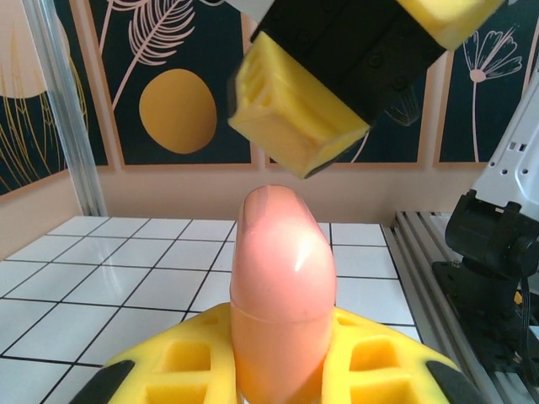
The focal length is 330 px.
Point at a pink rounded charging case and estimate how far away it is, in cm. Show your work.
Location: (283, 285)
Edge pixels: (231, 295), (335, 295)
Size in pixels = 335 - 231 = 104 px
Physical size ≈ 2.0 cm
Depth = focal length × physical size / size in pixels = 330 × 2.0 / 104 = 6.3 cm
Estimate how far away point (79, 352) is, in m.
0.398
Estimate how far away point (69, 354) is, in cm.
39.5
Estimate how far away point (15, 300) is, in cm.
49.6
